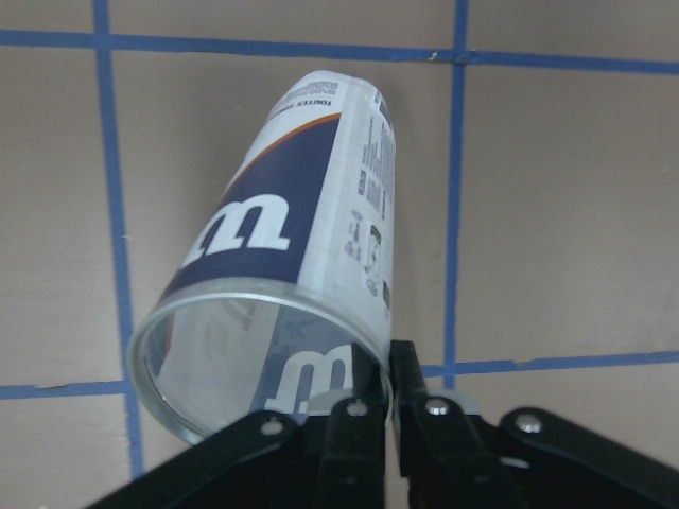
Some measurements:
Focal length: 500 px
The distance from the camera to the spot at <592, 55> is 0.372 m.
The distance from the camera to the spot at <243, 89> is 0.339 m.
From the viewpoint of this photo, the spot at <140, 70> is 0.328 m away.
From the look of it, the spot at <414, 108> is 0.358 m from the camera.
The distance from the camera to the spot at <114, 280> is 0.346 m.
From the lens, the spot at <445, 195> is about 0.371 m away.
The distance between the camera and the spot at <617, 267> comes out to 0.400 m.
